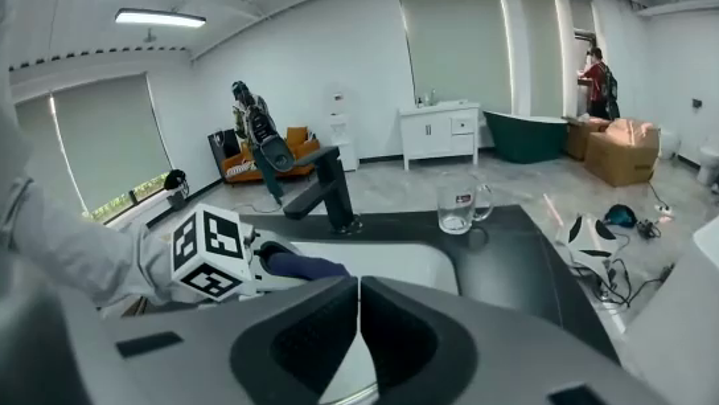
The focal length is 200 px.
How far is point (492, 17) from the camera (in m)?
1.971
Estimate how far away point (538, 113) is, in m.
2.282
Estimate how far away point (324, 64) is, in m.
2.604
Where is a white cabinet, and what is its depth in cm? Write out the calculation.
Position in the image: (443, 136)
Opposite edges: (438, 105), (442, 157)
Size in the image = √((442 − 438)² + (157 − 105)²) = 52 px
Physical size ≈ 63.3 cm
Depth = focal length × physical size ÷ size in the image = 200 × 63.3 ÷ 52 = 243.5 cm
